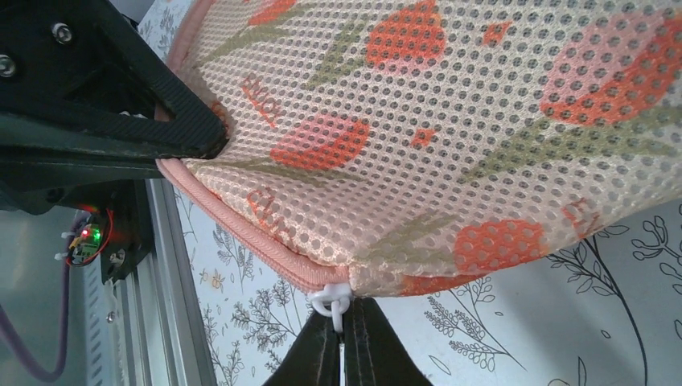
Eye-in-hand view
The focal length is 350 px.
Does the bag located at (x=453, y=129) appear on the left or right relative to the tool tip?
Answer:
For the bag located at (x=453, y=129), it's right.
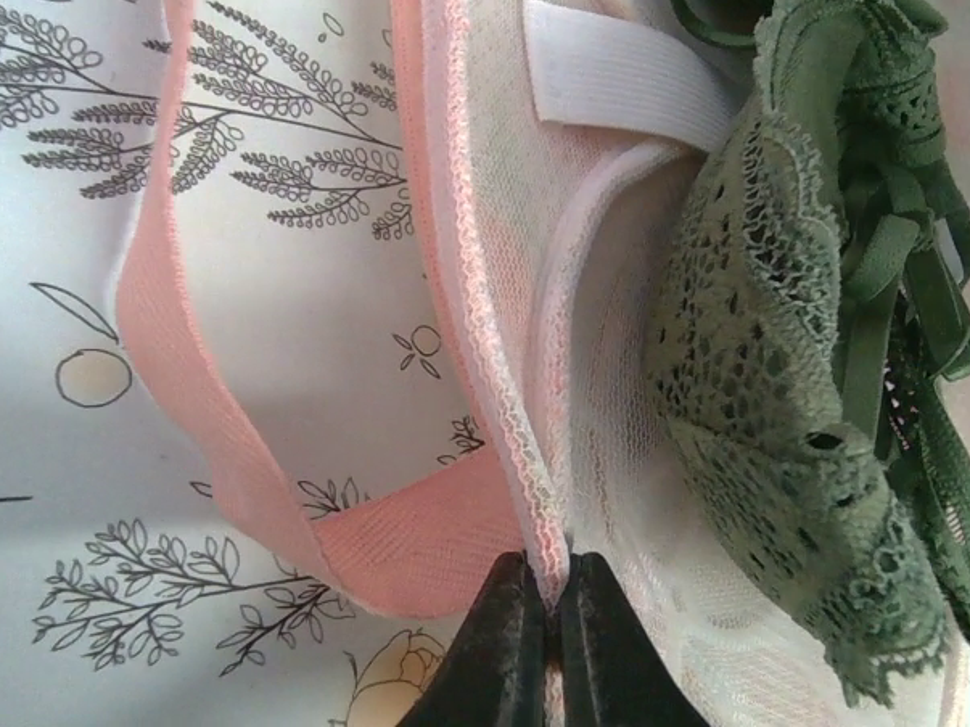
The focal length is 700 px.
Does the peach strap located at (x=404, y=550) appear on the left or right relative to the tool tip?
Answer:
For the peach strap located at (x=404, y=550), it's left.
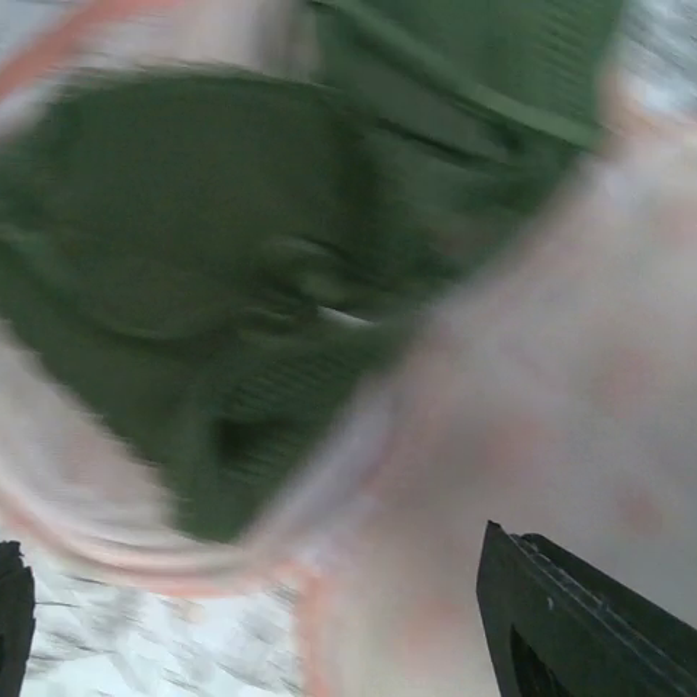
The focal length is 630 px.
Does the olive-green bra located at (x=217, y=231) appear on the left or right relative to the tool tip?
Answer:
For the olive-green bra located at (x=217, y=231), it's left.
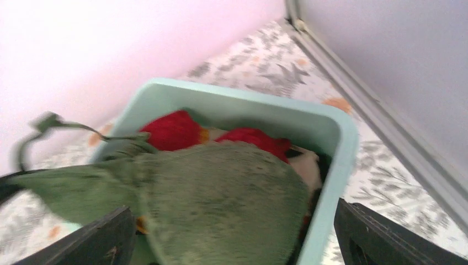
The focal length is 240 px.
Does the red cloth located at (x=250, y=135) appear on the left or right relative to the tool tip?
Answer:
For the red cloth located at (x=250, y=135), it's right.
